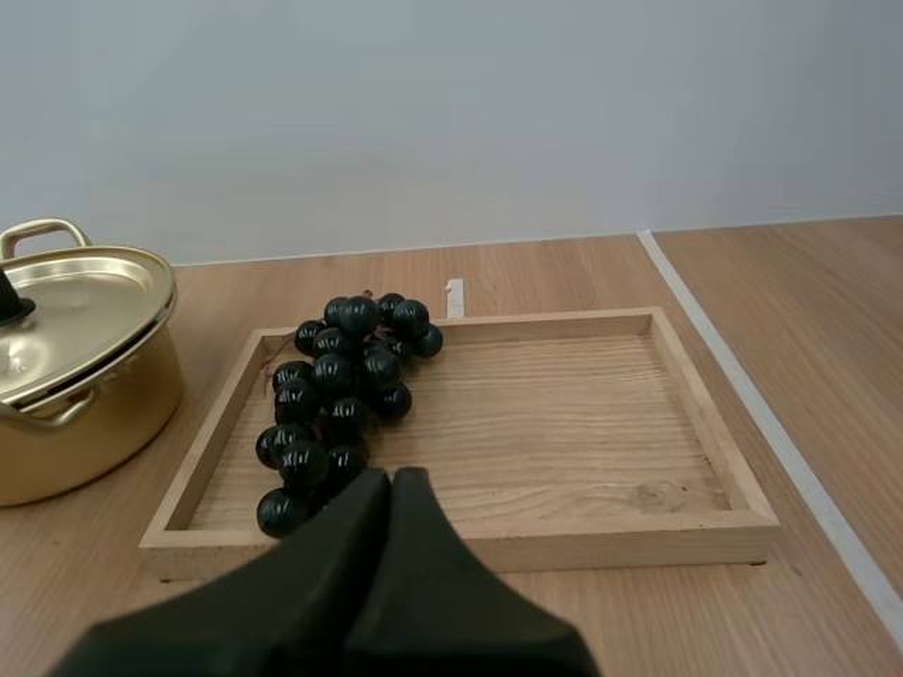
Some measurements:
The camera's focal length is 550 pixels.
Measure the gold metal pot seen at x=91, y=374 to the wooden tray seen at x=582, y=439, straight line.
about 9.3 inches
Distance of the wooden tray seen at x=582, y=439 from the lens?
about 10.8 inches
